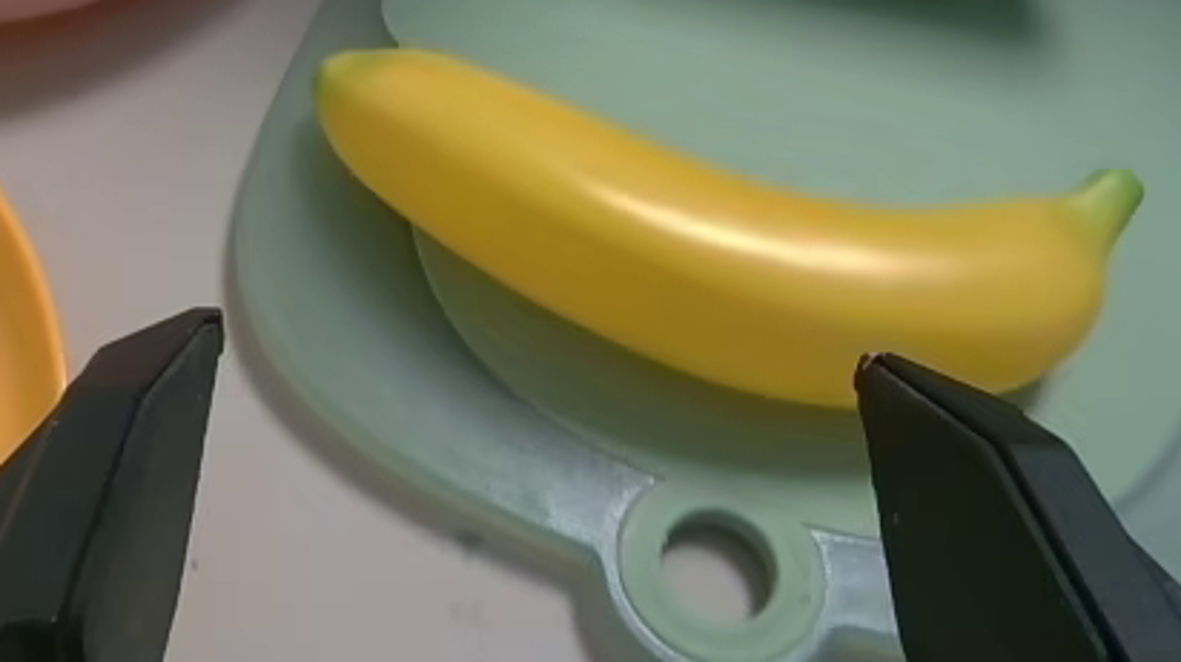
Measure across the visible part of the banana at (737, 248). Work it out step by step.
True size ≈ 13.8 cm
Edge pixels: (364, 184), (1098, 311)
Apparent size = √((1098 − 364)² + (311 − 184)²) = 745 px
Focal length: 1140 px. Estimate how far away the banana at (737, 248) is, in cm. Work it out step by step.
Depth = focal length × true size ÷ apparent size = 1140 × 13.8 ÷ 745 = 21.1 cm
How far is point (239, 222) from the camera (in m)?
0.234
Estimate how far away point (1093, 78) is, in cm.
26.8
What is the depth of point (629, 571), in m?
0.192
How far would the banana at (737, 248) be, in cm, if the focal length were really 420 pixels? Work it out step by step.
Depth = focal length × true size ÷ apparent size = 420 × 13.8 ÷ 745 = 7.8 cm
